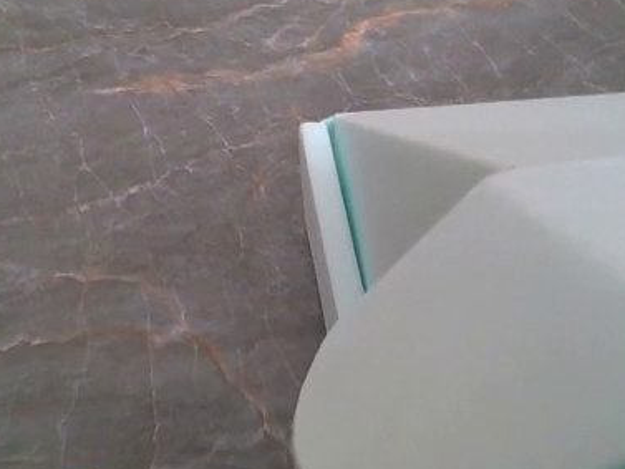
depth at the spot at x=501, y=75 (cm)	24.5
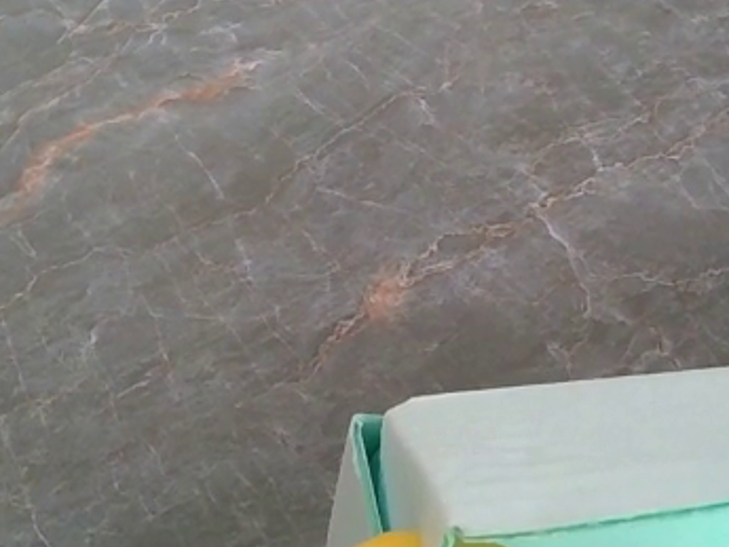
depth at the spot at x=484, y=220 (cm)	26.4
